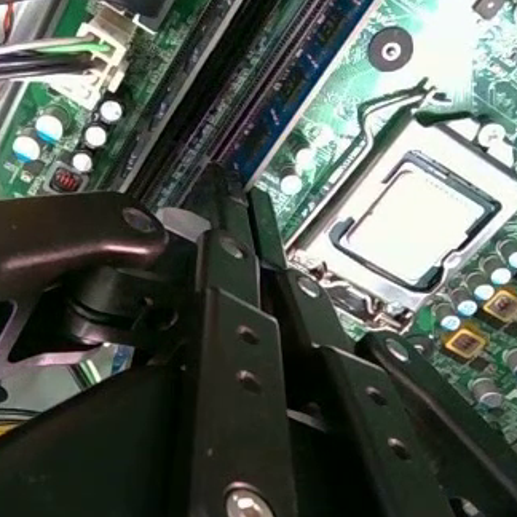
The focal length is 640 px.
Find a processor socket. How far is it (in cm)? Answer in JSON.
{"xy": [430, 195], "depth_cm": 18.5}
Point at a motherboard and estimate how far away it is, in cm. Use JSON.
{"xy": [455, 102], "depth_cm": 17.5}
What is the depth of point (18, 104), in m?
0.187
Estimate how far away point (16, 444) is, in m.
0.070
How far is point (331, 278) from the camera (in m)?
0.205
